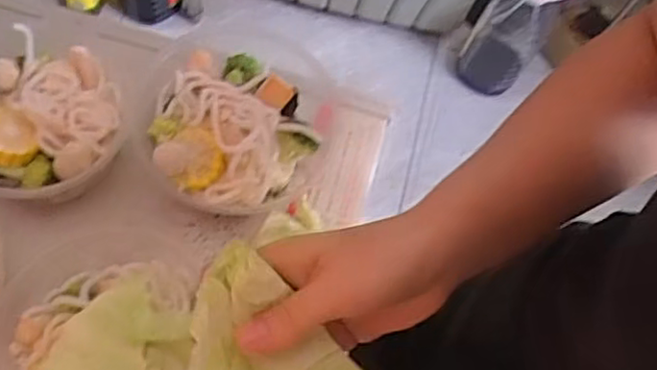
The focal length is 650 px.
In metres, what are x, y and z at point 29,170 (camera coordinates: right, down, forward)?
(-0.238, -0.012, 0.488)

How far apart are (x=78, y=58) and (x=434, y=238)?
34.3 cm

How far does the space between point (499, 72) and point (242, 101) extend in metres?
1.324

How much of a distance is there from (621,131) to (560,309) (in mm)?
122

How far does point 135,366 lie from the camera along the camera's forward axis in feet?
1.362

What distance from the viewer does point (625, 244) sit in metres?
0.447

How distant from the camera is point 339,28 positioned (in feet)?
5.783

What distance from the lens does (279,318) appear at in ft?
1.067

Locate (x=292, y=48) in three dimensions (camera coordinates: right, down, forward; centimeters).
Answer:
(-10.9, -37.1, 178.3)

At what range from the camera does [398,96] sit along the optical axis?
67.38 inches

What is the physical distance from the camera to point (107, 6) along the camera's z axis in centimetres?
167.0

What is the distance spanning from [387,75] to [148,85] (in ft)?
4.051

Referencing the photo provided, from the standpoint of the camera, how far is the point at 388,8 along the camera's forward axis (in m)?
1.695

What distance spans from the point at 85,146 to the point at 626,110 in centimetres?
36.6

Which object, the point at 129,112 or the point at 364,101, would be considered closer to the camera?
the point at 129,112

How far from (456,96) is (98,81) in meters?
1.318

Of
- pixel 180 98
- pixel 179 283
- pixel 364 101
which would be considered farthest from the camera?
pixel 364 101

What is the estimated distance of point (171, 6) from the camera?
5.562ft

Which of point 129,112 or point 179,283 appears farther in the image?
point 129,112

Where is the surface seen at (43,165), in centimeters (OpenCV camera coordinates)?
(-22.8, -1.5, 49.2)

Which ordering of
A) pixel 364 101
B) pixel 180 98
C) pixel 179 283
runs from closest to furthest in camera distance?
pixel 179 283 → pixel 180 98 → pixel 364 101

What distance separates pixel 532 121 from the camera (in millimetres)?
414
